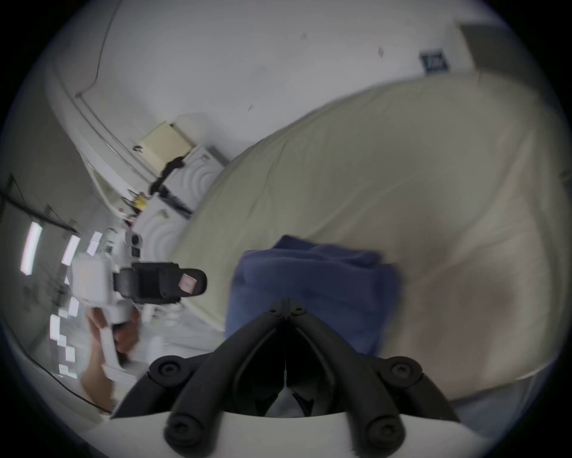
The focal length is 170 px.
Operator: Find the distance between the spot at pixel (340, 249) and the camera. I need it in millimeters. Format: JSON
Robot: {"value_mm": 216}
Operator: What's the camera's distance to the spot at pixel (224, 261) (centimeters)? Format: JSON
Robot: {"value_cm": 41.5}
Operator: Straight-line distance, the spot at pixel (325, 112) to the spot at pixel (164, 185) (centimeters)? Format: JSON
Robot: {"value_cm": 120.9}
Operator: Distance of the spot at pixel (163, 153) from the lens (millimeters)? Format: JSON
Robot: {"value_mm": 1204}
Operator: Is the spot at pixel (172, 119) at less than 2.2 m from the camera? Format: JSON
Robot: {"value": true}
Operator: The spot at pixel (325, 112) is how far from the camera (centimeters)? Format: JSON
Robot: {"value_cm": 67.8}
